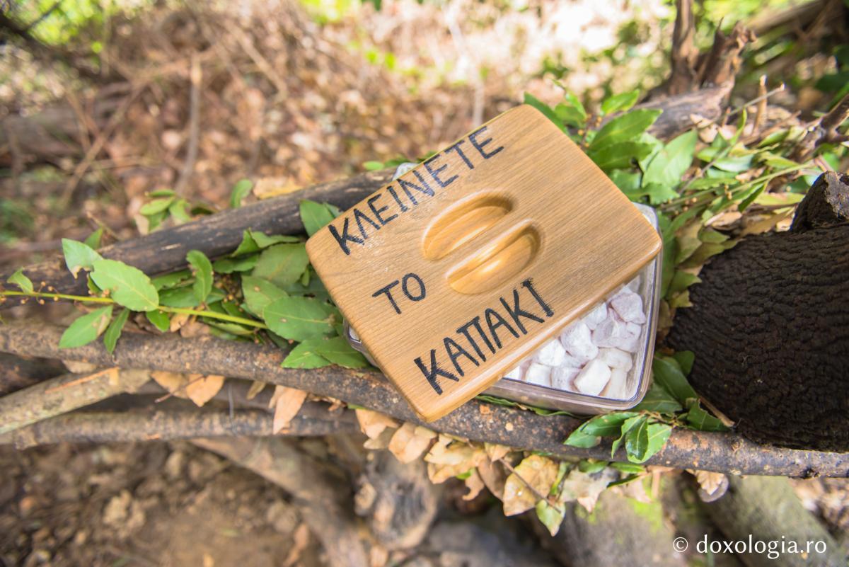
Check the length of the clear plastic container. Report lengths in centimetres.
18.1
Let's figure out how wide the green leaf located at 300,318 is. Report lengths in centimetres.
3.1
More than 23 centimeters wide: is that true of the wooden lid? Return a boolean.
False
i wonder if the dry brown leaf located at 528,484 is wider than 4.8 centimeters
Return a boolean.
False
